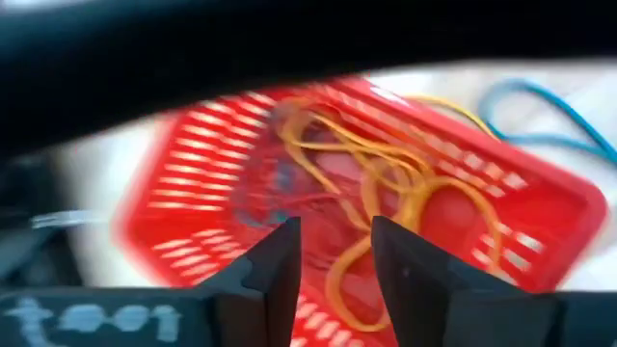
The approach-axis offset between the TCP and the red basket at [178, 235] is 0.046 m.
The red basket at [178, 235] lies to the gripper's left.
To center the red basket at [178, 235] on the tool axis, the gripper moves 0.079 m to the left and 0.030 m down.
